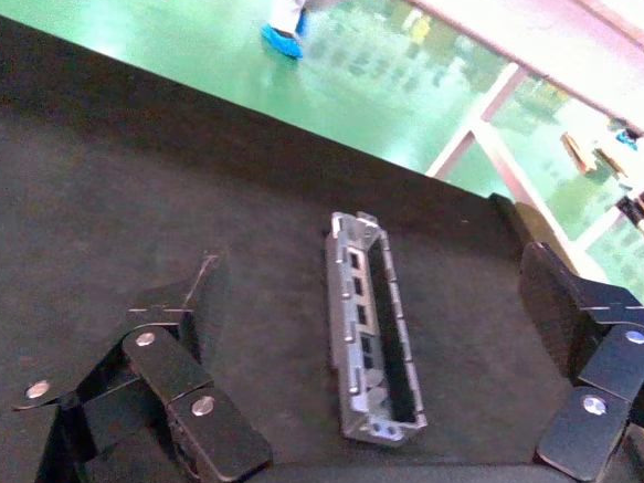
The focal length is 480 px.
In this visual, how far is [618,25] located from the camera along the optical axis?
17.4cm

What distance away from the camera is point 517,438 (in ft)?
0.84

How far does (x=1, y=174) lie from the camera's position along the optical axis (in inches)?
8.15

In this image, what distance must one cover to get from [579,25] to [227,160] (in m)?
0.19

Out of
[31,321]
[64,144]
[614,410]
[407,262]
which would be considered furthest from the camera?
[407,262]

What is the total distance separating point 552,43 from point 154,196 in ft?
0.62

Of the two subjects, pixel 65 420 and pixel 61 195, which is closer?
pixel 65 420

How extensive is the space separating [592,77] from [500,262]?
0.643ft

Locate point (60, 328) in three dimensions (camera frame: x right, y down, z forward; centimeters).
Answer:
(-9.4, 3.1, 17.8)

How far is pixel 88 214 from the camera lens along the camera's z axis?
0.706 ft

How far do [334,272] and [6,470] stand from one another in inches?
7.37

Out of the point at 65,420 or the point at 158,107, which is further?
the point at 158,107

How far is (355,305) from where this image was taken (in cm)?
23.8

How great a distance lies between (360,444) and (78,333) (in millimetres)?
121

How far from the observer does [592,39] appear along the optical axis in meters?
0.18

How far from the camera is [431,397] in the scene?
0.803 ft

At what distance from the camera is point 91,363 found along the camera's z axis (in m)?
0.10

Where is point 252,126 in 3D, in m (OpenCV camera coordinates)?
(-0.046, -0.076, 0.322)

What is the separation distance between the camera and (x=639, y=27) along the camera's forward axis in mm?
173

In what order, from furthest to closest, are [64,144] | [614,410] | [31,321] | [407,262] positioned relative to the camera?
[407,262]
[64,144]
[31,321]
[614,410]

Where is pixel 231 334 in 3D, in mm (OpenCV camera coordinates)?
(-39, 40, 211)

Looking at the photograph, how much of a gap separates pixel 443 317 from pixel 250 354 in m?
0.13

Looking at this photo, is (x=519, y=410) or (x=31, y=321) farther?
(x=519, y=410)
